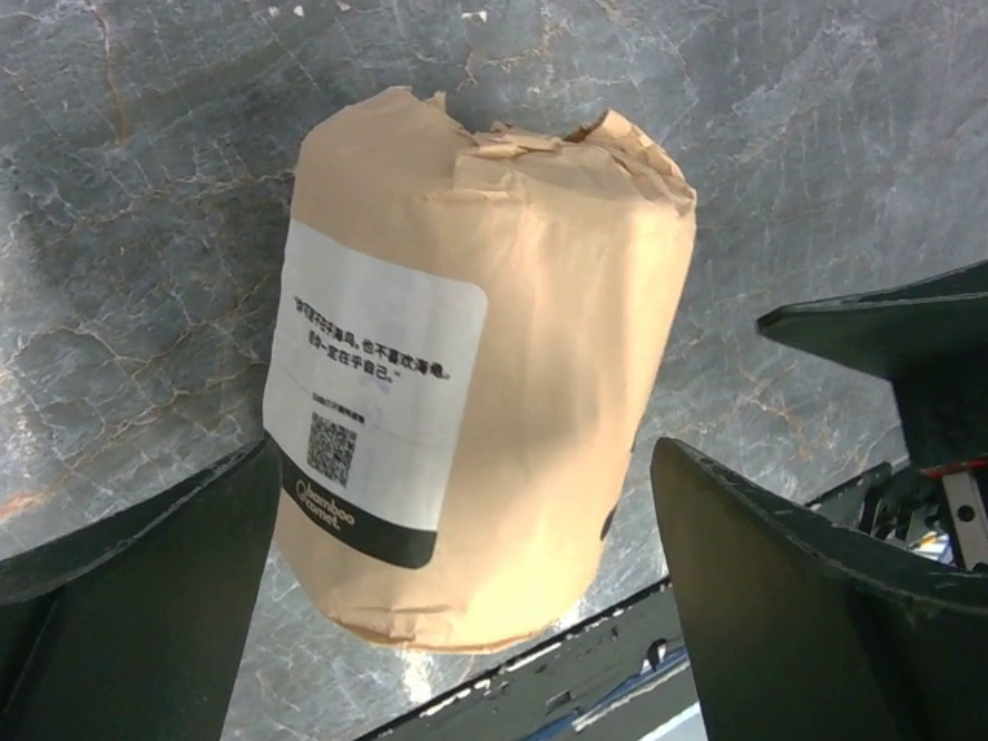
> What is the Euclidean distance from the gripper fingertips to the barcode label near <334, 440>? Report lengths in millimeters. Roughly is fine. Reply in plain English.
Distance is 30 mm.
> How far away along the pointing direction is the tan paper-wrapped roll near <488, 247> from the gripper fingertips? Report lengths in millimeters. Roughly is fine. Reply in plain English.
Approximately 23 mm.
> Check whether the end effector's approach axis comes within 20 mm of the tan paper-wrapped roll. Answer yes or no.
no
